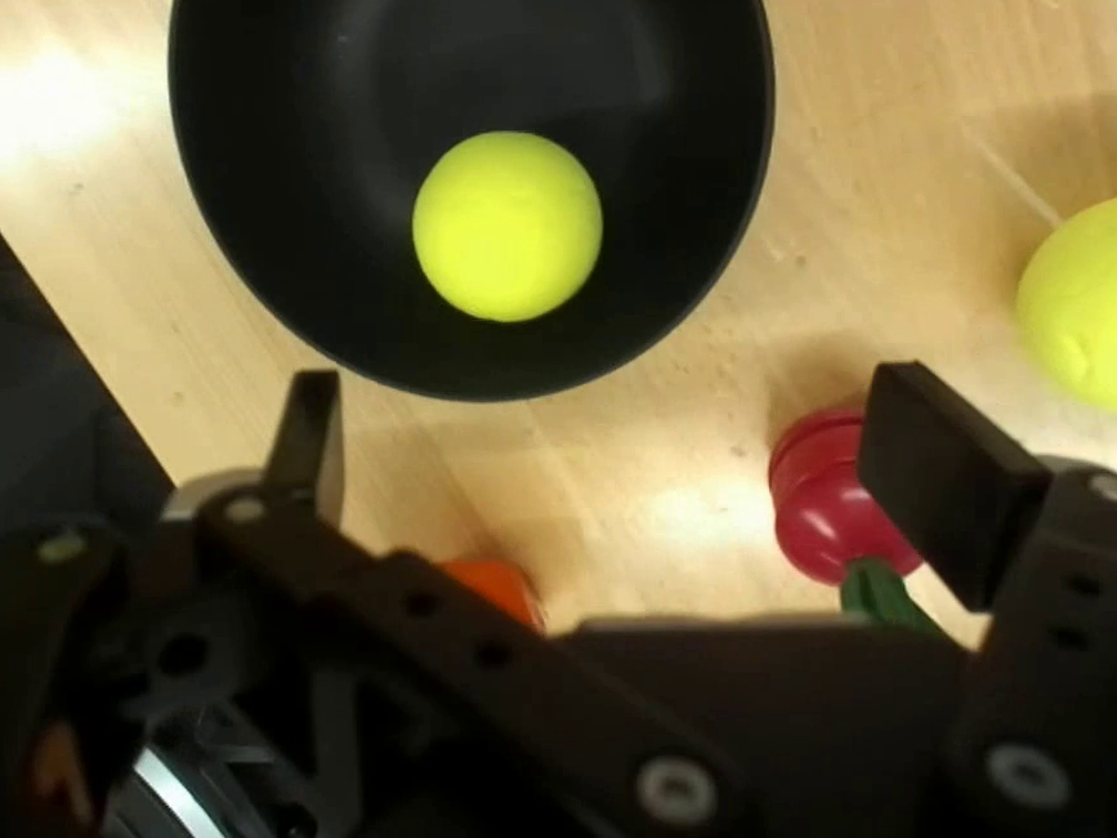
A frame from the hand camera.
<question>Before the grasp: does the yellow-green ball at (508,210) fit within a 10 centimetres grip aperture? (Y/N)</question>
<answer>Y</answer>
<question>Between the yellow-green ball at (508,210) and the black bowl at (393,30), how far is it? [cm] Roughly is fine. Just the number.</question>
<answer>10</answer>
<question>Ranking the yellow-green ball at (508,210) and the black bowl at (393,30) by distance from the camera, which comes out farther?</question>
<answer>black bowl</answer>
